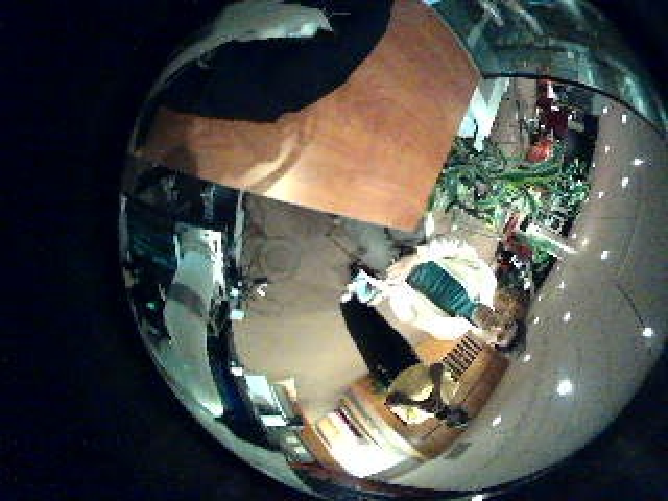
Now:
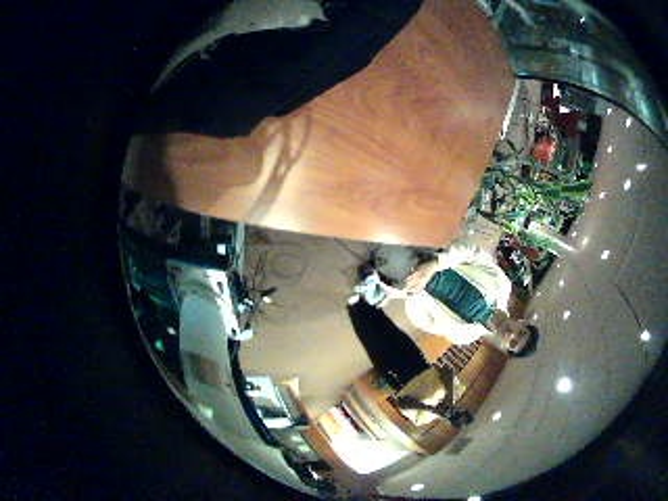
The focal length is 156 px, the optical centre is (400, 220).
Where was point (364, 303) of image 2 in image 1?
[356, 301]
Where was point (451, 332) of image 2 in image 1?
[435, 326]
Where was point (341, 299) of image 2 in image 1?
[334, 297]
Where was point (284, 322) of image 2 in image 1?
[279, 318]
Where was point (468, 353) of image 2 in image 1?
[469, 358]
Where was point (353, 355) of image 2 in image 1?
[349, 357]
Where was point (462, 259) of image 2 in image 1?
[445, 253]
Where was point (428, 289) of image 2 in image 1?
[410, 281]
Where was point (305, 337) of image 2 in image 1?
[300, 334]
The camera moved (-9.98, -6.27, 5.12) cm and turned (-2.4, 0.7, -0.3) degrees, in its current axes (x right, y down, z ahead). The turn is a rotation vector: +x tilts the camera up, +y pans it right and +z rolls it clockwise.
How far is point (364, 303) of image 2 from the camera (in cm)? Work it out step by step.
Match in image 1: (356, 301)
Lens distortion: too large to triangulate
Estimated depth ≈ 137.0 cm
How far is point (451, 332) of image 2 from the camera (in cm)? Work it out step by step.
Match in image 1: (435, 326)
Lens distortion: too large to triangulate
Estimated depth ≈ 67.8 cm
